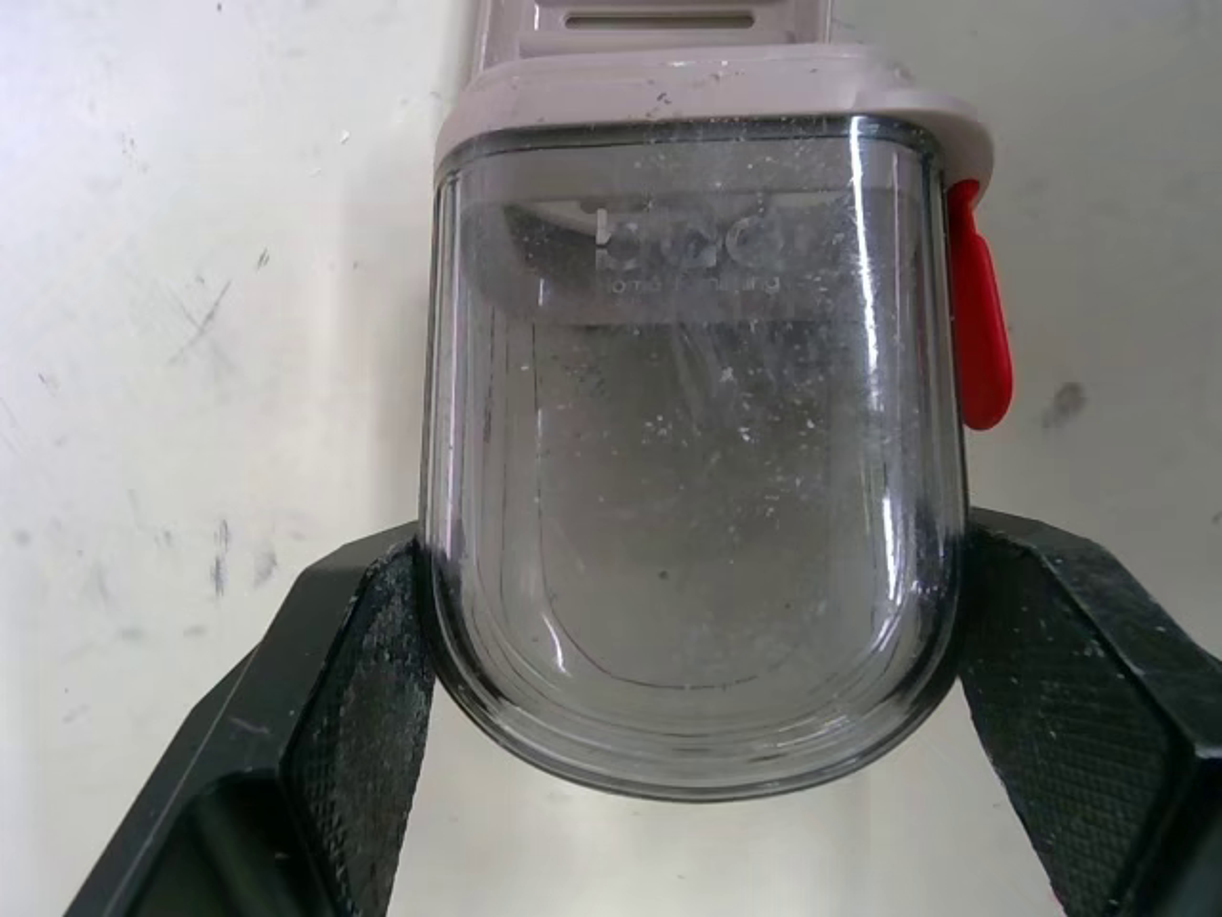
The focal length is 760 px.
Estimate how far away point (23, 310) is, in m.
0.144
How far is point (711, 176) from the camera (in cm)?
8.6
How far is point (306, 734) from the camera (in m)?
0.061
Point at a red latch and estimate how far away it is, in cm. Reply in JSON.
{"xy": [982, 348], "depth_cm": 9.0}
